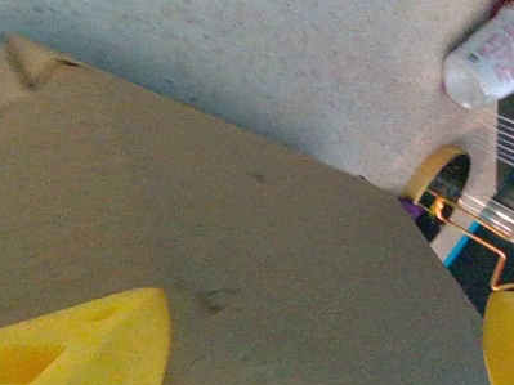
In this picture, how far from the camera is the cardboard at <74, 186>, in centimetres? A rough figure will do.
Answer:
Approximately 16cm.
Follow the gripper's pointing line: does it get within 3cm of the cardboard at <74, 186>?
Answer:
No.
